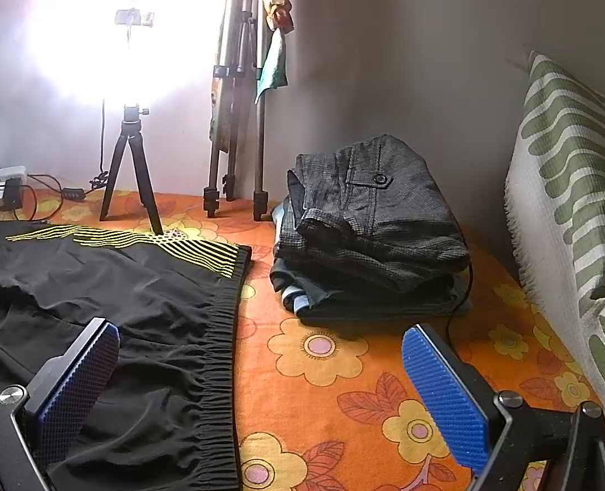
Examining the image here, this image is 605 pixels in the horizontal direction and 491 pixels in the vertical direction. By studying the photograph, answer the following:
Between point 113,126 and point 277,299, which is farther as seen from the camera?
point 113,126

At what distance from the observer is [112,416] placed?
0.217m

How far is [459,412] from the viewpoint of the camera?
2.99 inches

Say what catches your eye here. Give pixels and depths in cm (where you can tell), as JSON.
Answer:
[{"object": "bare bed", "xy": [340, 432], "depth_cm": 26.1}, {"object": "pants", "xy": [123, 321], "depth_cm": 30.6}, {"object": "small tripod", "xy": [141, 169], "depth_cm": 46.8}, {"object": "green-striped pillow", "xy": [601, 237]}, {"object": "taller tripod", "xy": [237, 98], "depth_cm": 52.0}]

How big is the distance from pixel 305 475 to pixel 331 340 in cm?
16.0

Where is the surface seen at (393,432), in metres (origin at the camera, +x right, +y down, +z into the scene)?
(0.084, 0.163, 0.263)

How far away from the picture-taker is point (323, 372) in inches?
12.60

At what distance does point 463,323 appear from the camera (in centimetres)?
40.9

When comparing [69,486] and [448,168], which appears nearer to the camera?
[69,486]

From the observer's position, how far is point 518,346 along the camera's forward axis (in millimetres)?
375

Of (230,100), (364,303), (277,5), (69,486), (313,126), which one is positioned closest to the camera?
(69,486)

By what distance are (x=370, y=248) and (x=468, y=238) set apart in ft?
1.294

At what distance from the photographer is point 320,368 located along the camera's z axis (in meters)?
0.322

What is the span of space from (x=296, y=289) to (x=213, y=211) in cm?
25.9

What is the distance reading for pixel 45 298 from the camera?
0.961 ft

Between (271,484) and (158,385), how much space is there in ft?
0.422

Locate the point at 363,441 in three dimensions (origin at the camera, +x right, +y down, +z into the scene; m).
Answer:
(0.056, 0.165, 0.254)

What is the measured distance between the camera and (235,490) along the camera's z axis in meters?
0.179
